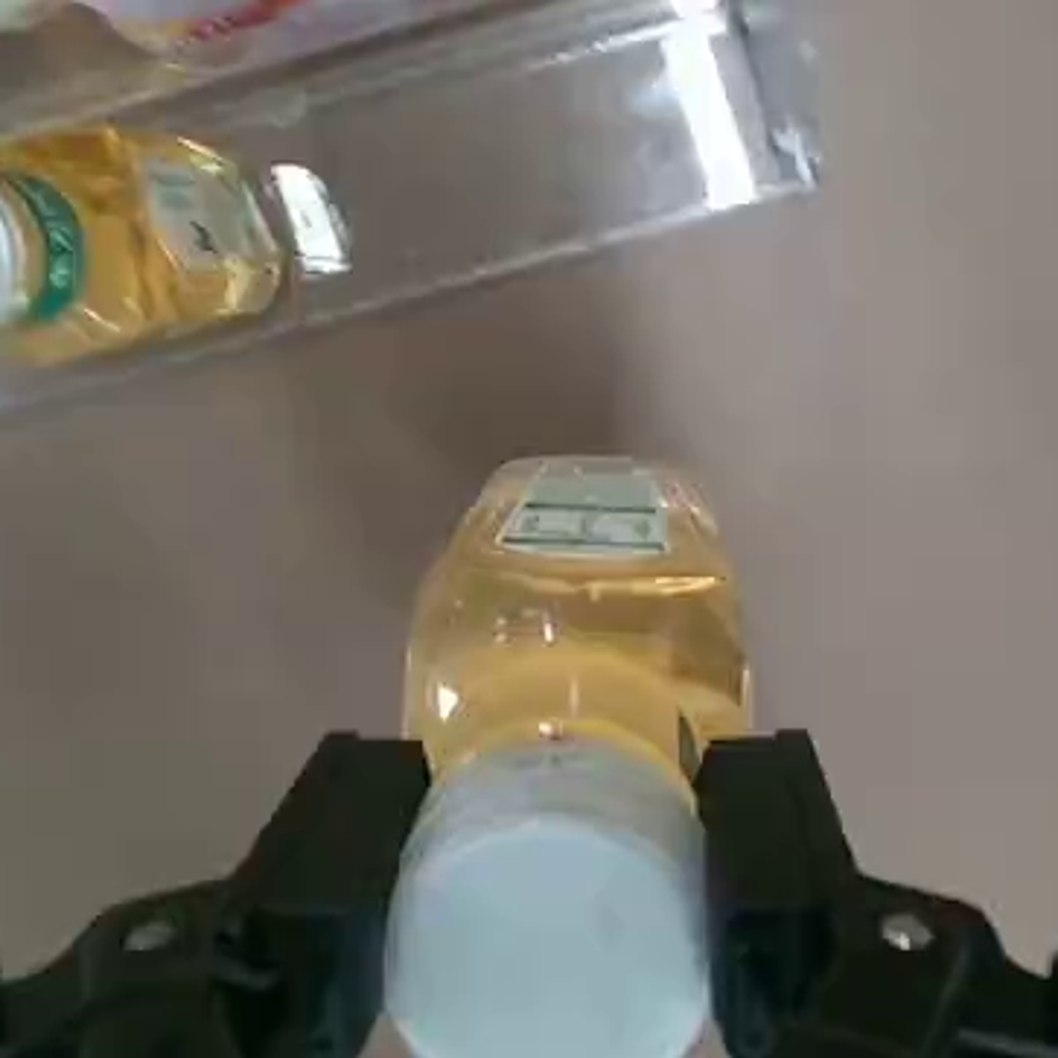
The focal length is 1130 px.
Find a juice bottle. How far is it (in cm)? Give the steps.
Location: (65, 246)
Edges: (20, 141), (52, 364)
Size in the image = √((52 − 20)² + (364 − 141)²) = 225 px
Actual size ≈ 5.7 cm
Distance from the camera = focal length × actual size ÷ size in the image = 1130 × 5.7 ÷ 225 = 28.6 cm
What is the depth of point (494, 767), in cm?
12.2
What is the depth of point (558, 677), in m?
0.142
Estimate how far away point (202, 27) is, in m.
0.275
